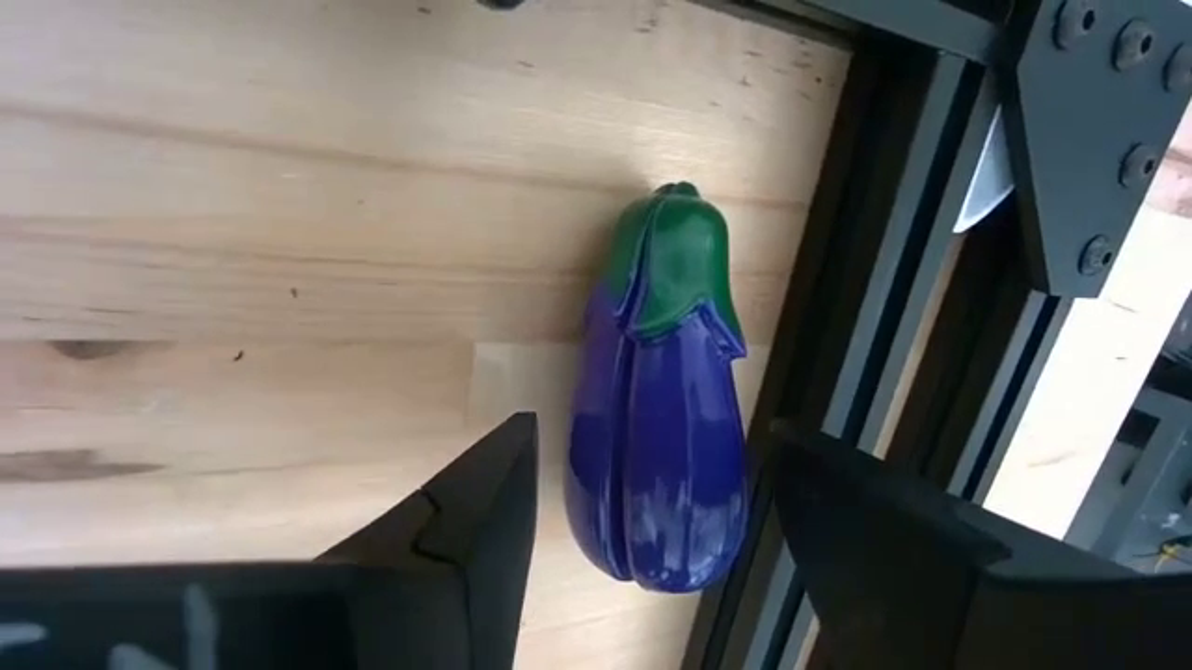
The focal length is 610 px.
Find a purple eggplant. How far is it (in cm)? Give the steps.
Position in the image: (662, 438)
Edges: (657, 190), (657, 590)
Size in the image = 590 - 190 = 400 px
Actual size ≈ 7.2 cm
Distance from the camera = focal length · actual size / size in the image = 610 · 7.2 / 400 = 11.0 cm
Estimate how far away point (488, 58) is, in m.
0.103
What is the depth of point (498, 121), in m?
0.107
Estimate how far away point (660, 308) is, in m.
0.102
